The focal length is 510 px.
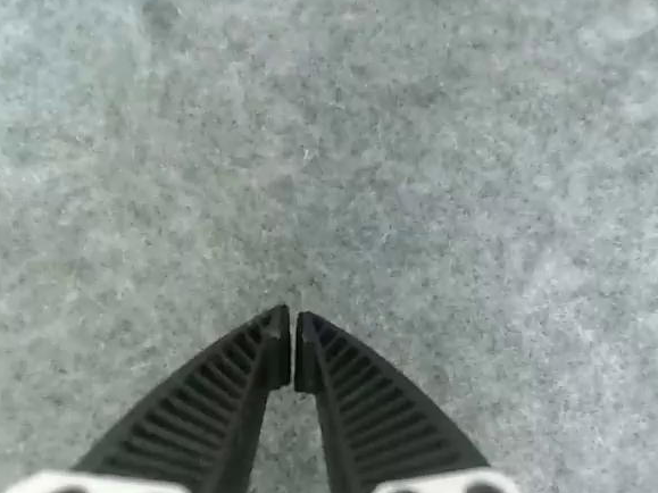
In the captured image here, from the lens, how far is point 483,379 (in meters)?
0.136

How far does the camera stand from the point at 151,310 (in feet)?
0.437

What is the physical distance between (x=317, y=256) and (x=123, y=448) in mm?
68

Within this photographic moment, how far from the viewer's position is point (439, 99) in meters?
0.142

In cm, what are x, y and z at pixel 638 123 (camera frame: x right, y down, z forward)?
(8.7, -3.5, 14.4)

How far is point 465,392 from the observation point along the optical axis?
5.33 inches

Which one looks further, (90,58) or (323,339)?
(90,58)

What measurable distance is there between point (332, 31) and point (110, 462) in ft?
0.385

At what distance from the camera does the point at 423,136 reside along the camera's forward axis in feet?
0.462

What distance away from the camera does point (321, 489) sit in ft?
0.422

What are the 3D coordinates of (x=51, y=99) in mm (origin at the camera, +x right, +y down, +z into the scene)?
(-74, -39, 138)

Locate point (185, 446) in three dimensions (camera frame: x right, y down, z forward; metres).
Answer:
(-0.023, 0.032, 0.083)

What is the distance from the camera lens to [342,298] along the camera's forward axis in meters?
0.136

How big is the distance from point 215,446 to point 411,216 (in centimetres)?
7.9

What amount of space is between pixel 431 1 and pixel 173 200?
3.57 inches

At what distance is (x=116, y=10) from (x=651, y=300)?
0.544 feet

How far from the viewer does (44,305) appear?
13.2 centimetres

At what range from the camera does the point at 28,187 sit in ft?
0.444
